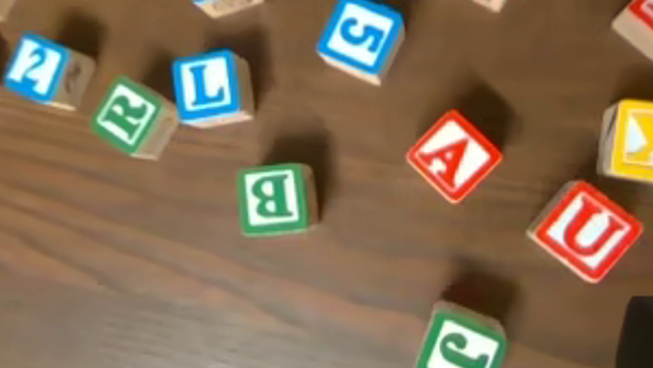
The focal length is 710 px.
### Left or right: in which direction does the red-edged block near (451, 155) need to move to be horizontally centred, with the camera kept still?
Left

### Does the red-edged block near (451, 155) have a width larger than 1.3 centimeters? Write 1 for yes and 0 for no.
1

